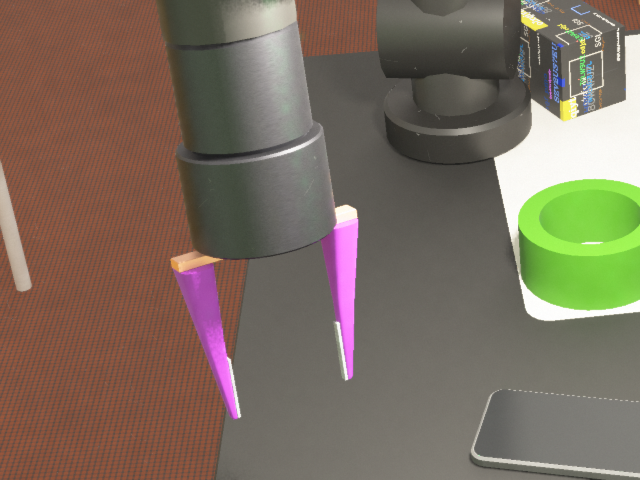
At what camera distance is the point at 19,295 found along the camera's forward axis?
3.027m

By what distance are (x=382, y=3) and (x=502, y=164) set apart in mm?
170

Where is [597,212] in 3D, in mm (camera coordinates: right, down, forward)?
(213, -21, 1284)

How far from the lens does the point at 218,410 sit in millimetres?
2675

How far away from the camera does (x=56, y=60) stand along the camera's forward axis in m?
3.849

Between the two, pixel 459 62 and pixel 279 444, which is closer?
pixel 279 444

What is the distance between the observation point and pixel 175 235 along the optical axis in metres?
3.141

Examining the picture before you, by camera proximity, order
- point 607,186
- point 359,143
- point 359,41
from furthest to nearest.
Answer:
point 359,41, point 359,143, point 607,186

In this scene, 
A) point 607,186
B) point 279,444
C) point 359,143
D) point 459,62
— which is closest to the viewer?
point 279,444

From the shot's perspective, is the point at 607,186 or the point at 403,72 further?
the point at 403,72

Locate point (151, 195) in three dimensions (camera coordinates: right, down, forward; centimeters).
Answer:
(-33.0, -8.7, 327.7)

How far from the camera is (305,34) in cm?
381.4

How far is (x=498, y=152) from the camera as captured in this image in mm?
1421

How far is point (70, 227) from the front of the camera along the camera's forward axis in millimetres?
3209

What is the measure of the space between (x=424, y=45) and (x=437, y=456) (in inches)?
16.11

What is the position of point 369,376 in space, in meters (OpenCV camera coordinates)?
(0.035, 0.097, 1.189)

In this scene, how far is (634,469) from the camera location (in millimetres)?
1062

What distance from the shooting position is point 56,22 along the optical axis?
4029mm

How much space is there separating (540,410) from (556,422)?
0.055ft

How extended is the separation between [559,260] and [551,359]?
2.99 inches

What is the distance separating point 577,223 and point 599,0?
258.9 cm

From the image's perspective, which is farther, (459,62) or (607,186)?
(459,62)

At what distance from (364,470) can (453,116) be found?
0.419 m
